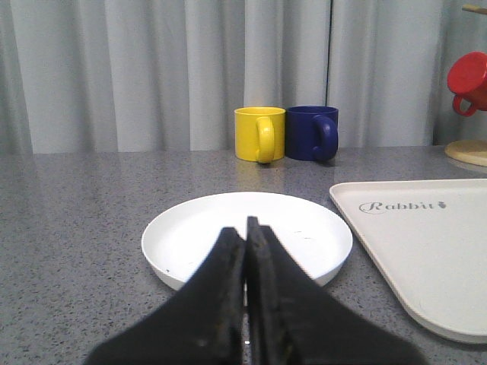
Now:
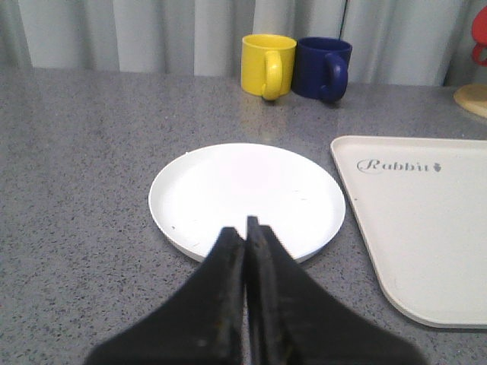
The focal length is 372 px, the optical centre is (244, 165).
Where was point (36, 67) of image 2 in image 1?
[36, 153]
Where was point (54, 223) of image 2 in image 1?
[38, 275]
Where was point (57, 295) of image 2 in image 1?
[32, 342]
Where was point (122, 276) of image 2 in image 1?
[109, 319]
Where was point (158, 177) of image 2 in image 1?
[151, 224]
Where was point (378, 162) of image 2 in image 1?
[380, 204]
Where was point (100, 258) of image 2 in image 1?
[85, 304]
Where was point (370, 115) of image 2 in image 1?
[365, 169]
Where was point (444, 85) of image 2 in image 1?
[433, 144]
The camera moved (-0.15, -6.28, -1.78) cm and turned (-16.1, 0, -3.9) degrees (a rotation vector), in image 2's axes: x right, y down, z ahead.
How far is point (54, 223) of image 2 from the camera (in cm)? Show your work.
Match in image 1: (38, 275)
Lens distortion: small
Corrected for the turn = (38, 275) rotated by (16.1, 0, 3.9) degrees = (42, 154)
Parallax in y = 154 - 223 = -69 px
Pixels from centre = 154 - 165 = -11 px
Depth = (focal length * move down - pixels from centre * move ahead) / parallax = (372 * (-6.28) - (-11) * (-1.78)) / (-69) = (-2336.16 - 19.58) / (-69) = -2355.74 / (-69) = 34.1 cm
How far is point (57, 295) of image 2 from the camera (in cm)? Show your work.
Match in image 1: (32, 342)
Lens distortion: small
Corrected for the turn = (32, 342) rotated by (16.1, 0, 3.9) degrees = (42, 213)
Parallax in y = 213 - 295 = -82 px
Pixels from centre = 213 - 165 = 48 px
Depth = (focal length * move down - pixels from centre * move ahead) / parallax = (372 * (-6.28) - 48 * (-1.78)) / (-82) = (-2336.16 - (-85.44)) / (-82) = -2250.72 / (-82) = 27.4 cm
